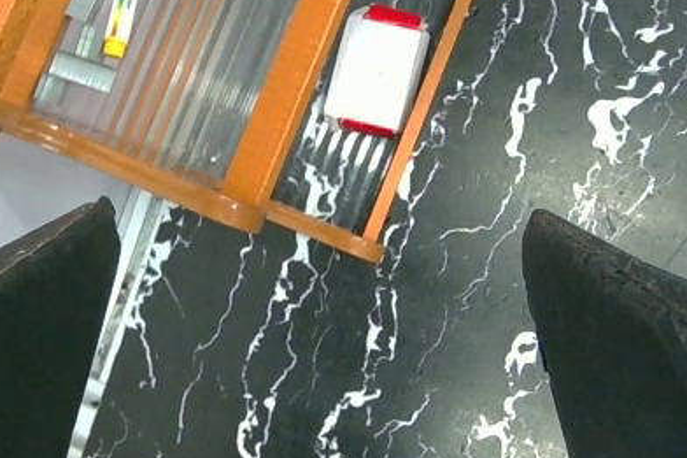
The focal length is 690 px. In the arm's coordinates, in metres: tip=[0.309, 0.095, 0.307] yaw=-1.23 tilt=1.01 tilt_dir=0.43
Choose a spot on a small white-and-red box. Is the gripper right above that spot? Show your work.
Small white-and-red box: pixel (384, 41)
Spot straight below the gripper: (393, 225)
Error right in the picture ≈ -0.002 m
Error up in the picture ≈ 0.114 m
Picture right, in the arm's axes = (cos(yaw), sin(yaw)) = (cos(-1.23), sin(-1.23)) = (0.334, -0.942)
Picture up, in the arm's axes = (-sin(yaw), cos(yaw)) = (0.942, 0.334)
Move = error right × picture right + error up × picture up = -0.002 × (0.334, -0.942) + 0.114 × (0.942, 0.334) = (0.107, 0.040) m
Target = tip + move = (0.309, 0.095) + (0.107, 0.040) = (0.416, 0.135) m
Length of the move = √(0.107² + 0.040²) = 0.114 m
Lined up (within 0.02 m)? 0.114 ≥ 0.02, so no
